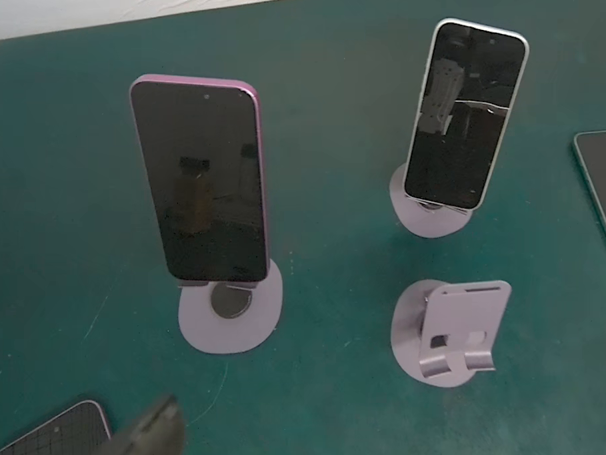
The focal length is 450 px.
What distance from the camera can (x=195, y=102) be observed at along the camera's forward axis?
0.27 m

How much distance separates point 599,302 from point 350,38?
14.94 inches

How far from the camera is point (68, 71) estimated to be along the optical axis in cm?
50.3

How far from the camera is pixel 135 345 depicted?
400 millimetres

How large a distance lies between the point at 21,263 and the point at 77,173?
0.08 metres

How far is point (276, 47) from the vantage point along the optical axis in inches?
20.08

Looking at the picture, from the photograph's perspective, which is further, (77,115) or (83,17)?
(83,17)

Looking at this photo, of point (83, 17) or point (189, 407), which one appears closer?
point (189, 407)

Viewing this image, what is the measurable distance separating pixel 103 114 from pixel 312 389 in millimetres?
318

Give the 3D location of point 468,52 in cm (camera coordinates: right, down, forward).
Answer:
(12.0, -12.0, 30.0)

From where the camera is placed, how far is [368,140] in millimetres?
461

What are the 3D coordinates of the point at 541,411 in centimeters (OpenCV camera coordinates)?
(19.8, 14.3, 35.7)

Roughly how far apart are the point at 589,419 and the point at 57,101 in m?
0.56

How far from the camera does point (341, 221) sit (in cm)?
42.9

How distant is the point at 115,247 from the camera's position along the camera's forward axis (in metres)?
0.43

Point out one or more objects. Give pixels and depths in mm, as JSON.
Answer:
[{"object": "lilac stand", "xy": [229, 315], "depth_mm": 400}]

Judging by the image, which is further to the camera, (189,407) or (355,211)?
(355,211)

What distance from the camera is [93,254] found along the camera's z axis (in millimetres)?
430
